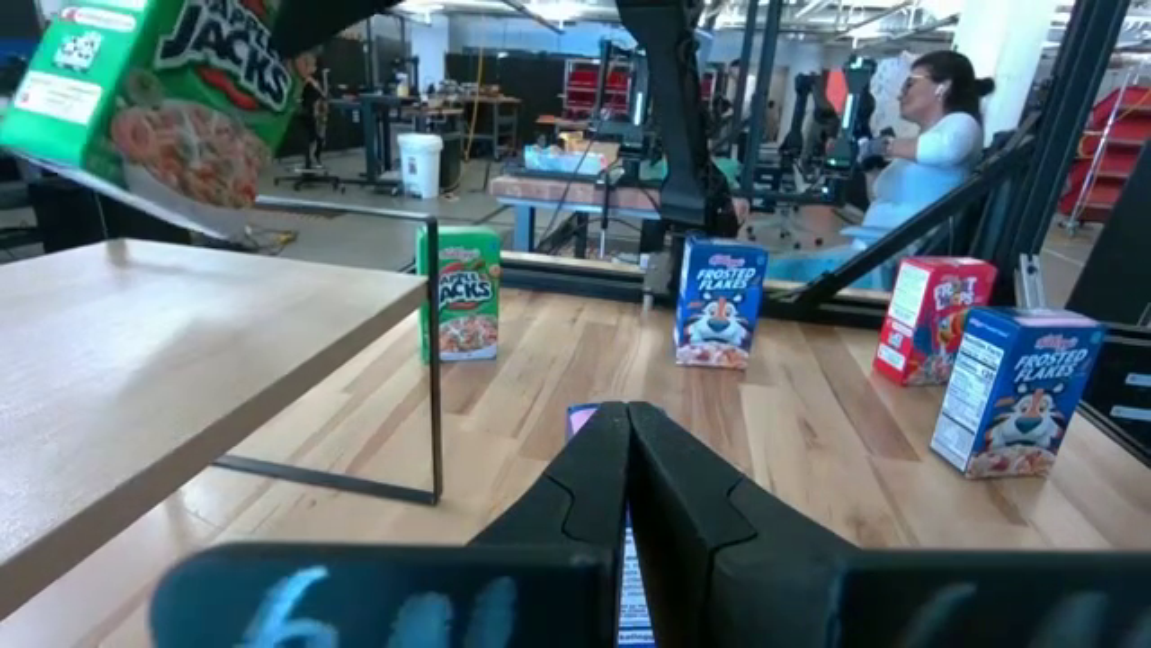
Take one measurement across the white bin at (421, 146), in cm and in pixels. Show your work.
Physical size ≈ 48.1 cm
Edges: (419, 134), (419, 195)
Size in pixels = 195 - 134 = 61 px
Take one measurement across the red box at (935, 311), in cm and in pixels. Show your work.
Physical size ≈ 12.6 cm
Edges: (914, 384), (952, 258)
Size in pixels = √((952 - 914)² + (384 - 258)²) = 132 px
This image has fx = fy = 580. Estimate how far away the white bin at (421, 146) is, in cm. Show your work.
Distance from the camera = focal length × physical size / size in pixels = 580 × 48.1 / 61 = 457.3 cm
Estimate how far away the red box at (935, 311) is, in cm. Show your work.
Distance from the camera = focal length × physical size / size in pixels = 580 × 12.6 / 132 = 55.4 cm
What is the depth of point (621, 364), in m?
0.583
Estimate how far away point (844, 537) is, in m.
0.362
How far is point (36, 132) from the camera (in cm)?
22.9
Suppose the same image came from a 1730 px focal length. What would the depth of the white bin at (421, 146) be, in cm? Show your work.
Distance from the camera = focal length × physical size / size in pixels = 1730 × 48.1 / 61 = 1364.1 cm
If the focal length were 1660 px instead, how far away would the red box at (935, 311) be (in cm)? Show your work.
Distance from the camera = focal length × physical size / size in pixels = 1660 × 12.6 / 132 = 158.5 cm
